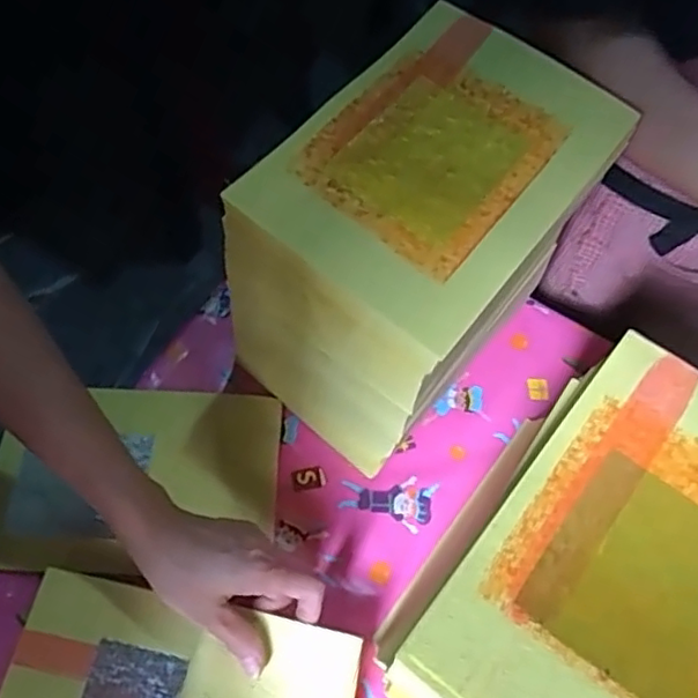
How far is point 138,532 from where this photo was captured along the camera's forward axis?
438 millimetres

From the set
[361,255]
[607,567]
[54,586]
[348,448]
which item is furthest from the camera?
[348,448]

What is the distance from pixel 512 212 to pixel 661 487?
174 mm

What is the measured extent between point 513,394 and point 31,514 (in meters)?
0.417

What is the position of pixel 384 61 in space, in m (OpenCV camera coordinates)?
(0.022, -0.187, 0.465)

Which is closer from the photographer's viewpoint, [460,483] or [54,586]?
[54,586]

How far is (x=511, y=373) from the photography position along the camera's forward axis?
64.5 centimetres

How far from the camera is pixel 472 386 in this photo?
0.634 metres

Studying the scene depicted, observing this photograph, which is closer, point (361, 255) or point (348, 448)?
point (361, 255)

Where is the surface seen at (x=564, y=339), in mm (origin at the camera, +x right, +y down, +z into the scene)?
(197, -8, 658)

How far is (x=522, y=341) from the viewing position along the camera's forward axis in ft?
2.170

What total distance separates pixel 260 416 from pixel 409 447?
5.13 inches

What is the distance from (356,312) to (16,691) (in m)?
0.341

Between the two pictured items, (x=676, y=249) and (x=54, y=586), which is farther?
(x=676, y=249)

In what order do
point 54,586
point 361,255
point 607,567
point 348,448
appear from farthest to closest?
point 348,448
point 54,586
point 361,255
point 607,567

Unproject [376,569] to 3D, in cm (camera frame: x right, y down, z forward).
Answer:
(2.1, 17.4, 55.5)

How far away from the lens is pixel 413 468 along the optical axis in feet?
1.966

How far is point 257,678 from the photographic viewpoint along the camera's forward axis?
1.533 feet

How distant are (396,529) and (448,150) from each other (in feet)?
0.978

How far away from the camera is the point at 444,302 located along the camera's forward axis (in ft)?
1.291

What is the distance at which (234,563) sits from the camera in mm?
450

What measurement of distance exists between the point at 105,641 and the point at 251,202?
12.71 inches

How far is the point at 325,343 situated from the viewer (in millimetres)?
481
